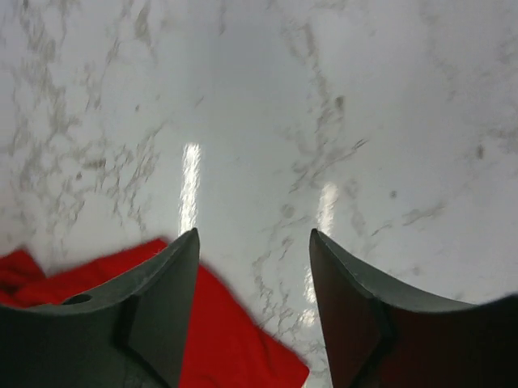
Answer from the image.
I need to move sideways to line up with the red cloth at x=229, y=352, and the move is 2.7 centimeters left.
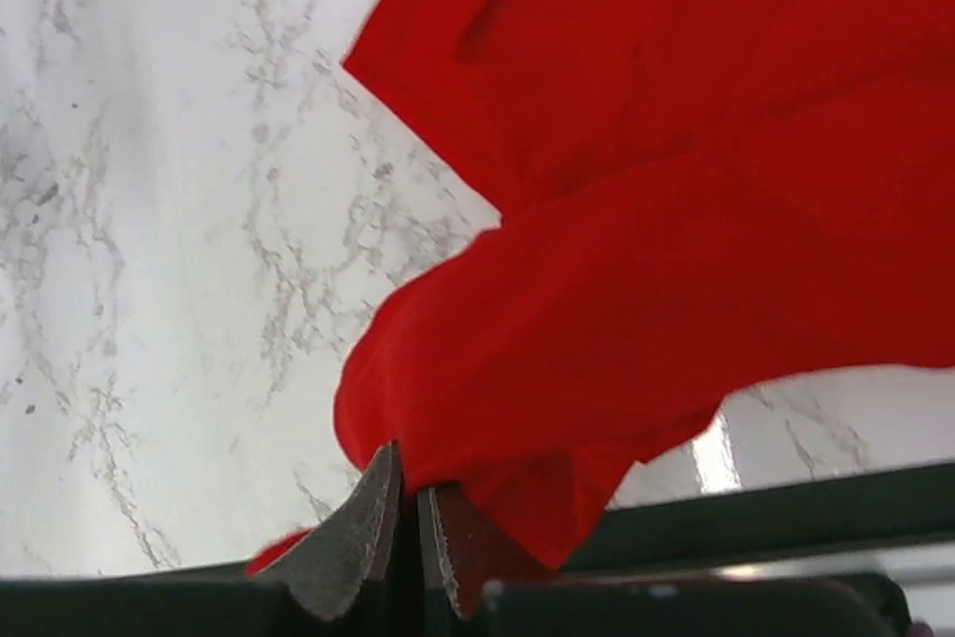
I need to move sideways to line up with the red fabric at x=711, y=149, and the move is 16.0 centimeters right.
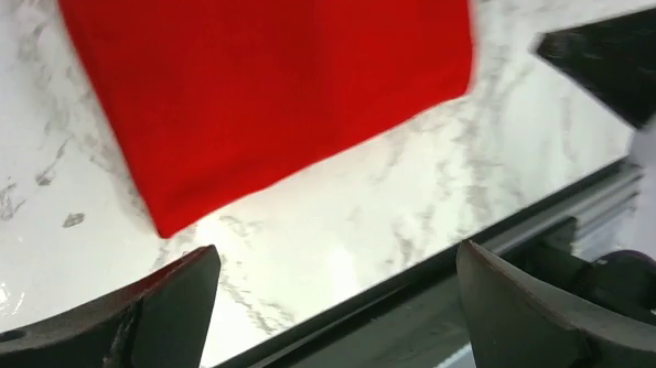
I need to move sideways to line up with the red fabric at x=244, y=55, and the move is 5.3 centimeters left.
